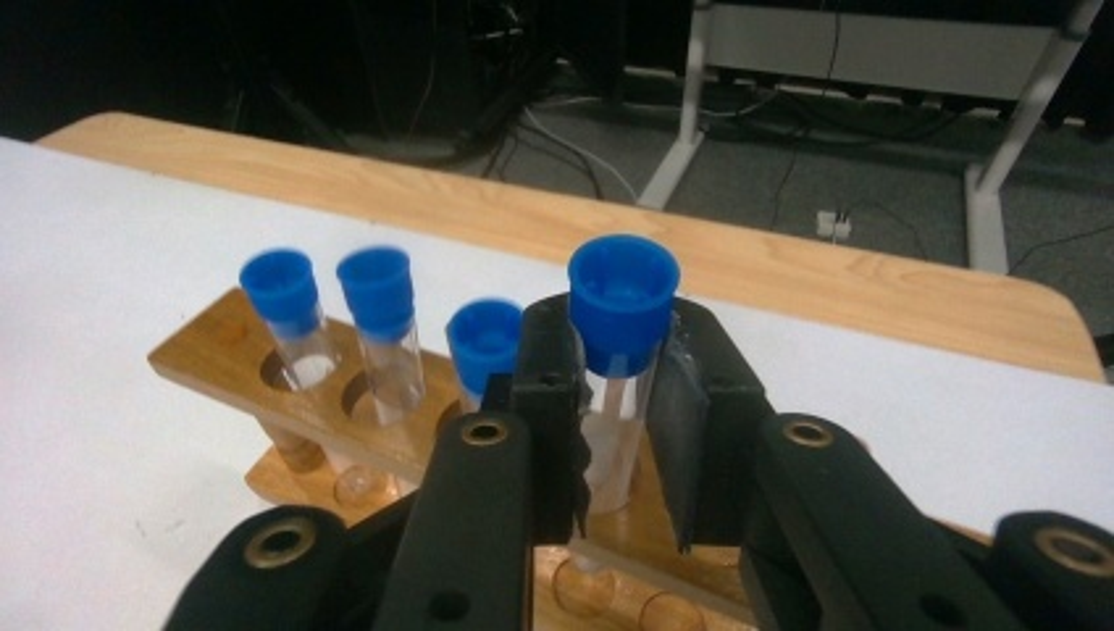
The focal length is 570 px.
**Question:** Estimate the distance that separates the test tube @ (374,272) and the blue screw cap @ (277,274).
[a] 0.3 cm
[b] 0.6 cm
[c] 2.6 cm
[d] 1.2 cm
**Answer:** c

